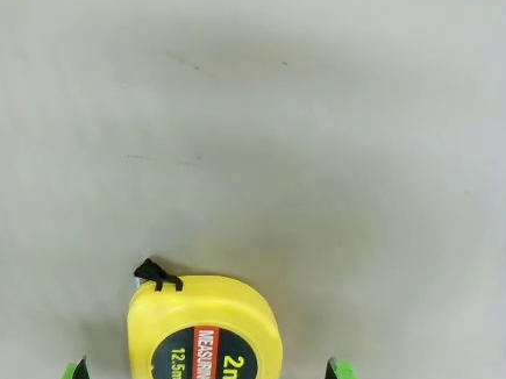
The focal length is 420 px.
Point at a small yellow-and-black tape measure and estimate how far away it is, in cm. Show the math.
Pixel: (204, 362)
Opposite edges: (129, 340), (280, 340)
Size in pixels = 280 - 129 = 151 px
True size ≈ 5.4 cm
Depth = focal length × true size / size in pixels = 420 × 5.4 / 151 = 15.0 cm
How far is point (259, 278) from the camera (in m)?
0.16
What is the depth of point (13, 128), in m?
0.14
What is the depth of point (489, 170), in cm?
14.0
